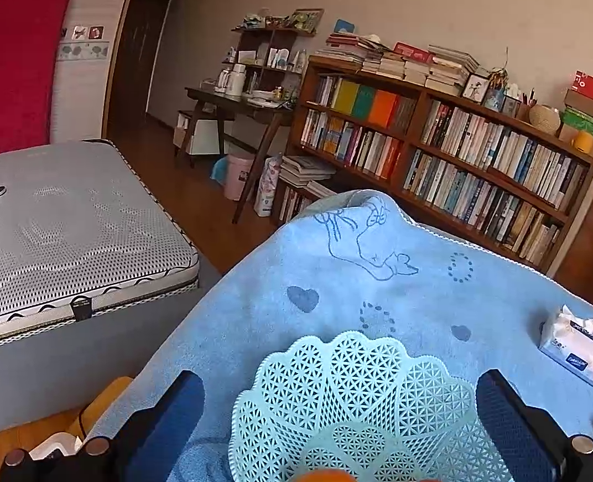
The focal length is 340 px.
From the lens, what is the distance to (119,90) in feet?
14.742

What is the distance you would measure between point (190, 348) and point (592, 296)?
5.350ft

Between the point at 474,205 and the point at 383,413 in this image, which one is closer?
the point at 383,413

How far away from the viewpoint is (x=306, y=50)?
220.2 cm

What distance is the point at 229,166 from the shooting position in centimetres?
254.1

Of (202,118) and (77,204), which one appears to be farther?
(202,118)

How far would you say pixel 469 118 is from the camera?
130.6 centimetres

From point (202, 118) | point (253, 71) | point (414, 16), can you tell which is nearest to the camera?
point (414, 16)

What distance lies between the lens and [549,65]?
1.012m

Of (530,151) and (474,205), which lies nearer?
(530,151)

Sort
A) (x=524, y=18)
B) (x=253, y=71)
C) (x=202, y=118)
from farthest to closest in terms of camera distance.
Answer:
(x=202, y=118)
(x=253, y=71)
(x=524, y=18)

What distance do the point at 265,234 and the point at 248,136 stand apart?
1.156 m

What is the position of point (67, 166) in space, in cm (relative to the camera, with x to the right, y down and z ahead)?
(-124.5, -43.0, 150.8)

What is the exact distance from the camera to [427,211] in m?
1.487

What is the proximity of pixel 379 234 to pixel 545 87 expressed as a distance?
126.6cm

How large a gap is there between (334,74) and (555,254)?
151.8 centimetres

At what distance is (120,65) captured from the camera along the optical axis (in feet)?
14.084

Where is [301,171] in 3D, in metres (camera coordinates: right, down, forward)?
(0.026, -0.417, 2.014)

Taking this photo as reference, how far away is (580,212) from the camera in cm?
110.7

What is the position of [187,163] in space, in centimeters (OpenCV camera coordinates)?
(-102.2, -73.4, 302.9)

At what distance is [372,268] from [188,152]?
2861 mm

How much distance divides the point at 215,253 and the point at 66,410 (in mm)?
1223

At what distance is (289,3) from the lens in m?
2.282
